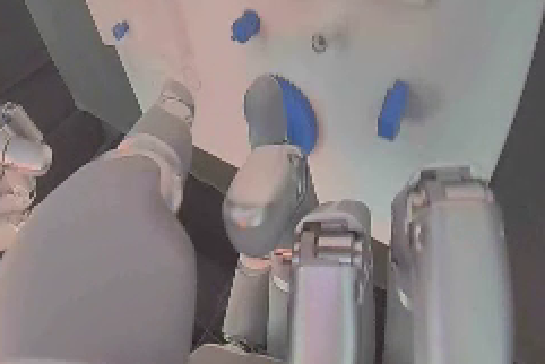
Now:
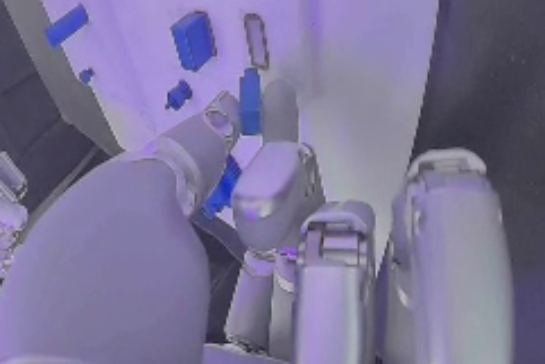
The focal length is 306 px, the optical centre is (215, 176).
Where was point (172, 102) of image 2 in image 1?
[238, 35]
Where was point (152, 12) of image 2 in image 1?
out of view
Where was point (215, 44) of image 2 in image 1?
out of view
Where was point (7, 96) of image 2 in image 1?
[17, 90]
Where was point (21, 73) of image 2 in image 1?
[31, 67]
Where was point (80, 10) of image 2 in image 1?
out of view
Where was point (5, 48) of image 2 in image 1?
[15, 41]
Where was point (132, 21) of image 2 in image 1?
out of view
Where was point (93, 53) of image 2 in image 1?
out of view
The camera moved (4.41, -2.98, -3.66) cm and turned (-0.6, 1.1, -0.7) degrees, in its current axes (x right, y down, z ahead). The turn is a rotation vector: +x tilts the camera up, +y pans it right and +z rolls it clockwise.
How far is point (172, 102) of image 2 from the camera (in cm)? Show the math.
In image 1: (238, 35)
Lens distortion: too large to triangulate
Depth by eye ≈ 22.0 cm
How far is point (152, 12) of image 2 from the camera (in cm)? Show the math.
In image 1: out of view, so can't triangulate
Depth by eye ≈ 19.1 cm
